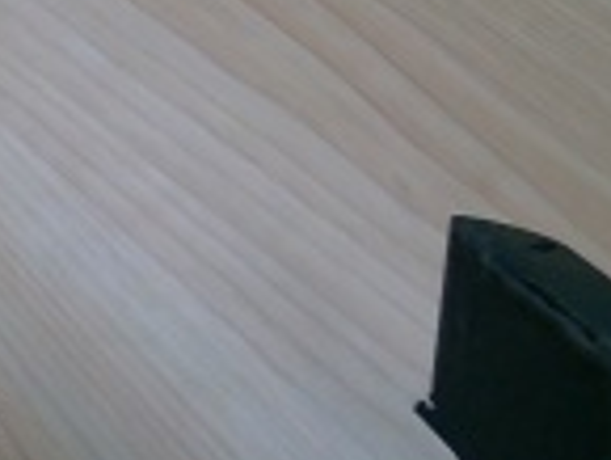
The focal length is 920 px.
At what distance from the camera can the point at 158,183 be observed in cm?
17.0

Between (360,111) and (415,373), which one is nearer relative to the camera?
(415,373)

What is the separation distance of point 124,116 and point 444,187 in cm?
6.4

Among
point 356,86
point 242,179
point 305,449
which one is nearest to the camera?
point 305,449

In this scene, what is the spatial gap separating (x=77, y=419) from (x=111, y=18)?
0.289 ft

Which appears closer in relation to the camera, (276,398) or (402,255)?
(276,398)

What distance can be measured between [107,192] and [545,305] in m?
0.099

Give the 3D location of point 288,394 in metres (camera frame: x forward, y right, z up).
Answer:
(0.155, -0.003, -0.027)

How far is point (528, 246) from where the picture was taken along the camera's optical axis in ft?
0.321

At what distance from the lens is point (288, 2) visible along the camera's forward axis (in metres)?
0.204

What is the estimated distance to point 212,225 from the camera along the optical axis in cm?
16.8

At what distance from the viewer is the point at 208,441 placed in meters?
0.146

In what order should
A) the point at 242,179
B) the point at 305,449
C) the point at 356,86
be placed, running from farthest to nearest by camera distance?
the point at 356,86 > the point at 242,179 > the point at 305,449

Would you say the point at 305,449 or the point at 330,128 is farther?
the point at 330,128

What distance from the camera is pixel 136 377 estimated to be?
0.487ft

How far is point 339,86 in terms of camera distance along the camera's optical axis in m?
0.195

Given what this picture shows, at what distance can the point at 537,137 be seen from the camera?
7.91 inches

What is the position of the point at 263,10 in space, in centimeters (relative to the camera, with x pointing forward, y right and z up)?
(20.1, -1.0, 4.8)

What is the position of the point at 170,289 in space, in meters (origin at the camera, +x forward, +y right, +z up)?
(0.159, -0.024, -0.010)

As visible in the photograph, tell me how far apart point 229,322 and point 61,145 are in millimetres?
47

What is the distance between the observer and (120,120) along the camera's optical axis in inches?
6.89

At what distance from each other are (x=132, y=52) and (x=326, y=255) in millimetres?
58
